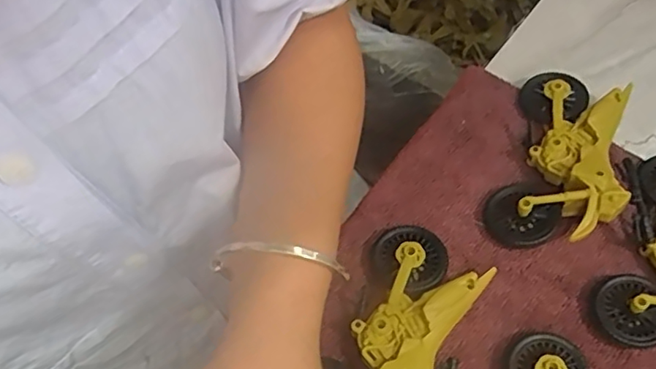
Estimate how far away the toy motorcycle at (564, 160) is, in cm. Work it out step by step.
Endpoints: (569, 84), (569, 240)
Actual size ~ 8.5 cm
Size in pixels = 240 - 84 = 156 px
Focal length ~ 570 px
Depth = focal length * actual size / size in pixels = 570 * 8.5 / 156 = 31.1 cm
